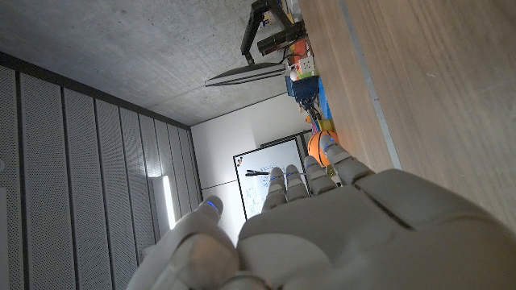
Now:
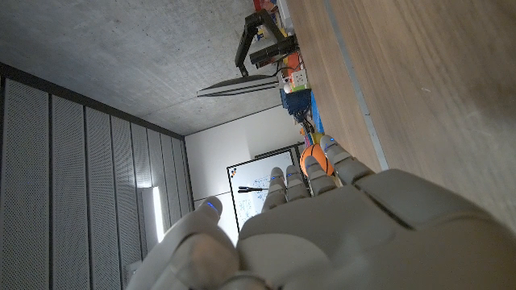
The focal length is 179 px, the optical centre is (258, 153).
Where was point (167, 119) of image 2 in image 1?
[173, 110]
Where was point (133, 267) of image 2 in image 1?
[148, 251]
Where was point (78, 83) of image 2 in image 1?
[87, 75]
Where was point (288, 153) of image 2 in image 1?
[293, 141]
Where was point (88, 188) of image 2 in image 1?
[103, 178]
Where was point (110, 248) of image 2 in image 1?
[126, 233]
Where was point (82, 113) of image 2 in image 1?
[93, 106]
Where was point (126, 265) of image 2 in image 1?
[141, 249]
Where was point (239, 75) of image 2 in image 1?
[245, 63]
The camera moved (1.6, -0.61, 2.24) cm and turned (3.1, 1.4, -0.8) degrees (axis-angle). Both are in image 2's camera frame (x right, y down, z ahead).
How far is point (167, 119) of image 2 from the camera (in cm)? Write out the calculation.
Match in image 1: (173, 110)
Lens distortion: small
Without the rotation = (173, 110) rotated by (-3.1, -1.4, 0.8) degrees = (169, 118)
Disparity in x = 169 - 167 = 2 px, too small to triangulate
Depth ≈ 204.0 cm
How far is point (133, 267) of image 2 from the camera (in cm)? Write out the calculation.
Match in image 1: (148, 251)
Lens distortion: small, but non-square pixels can throw off triangulation
Depth ≈ 140.0 cm
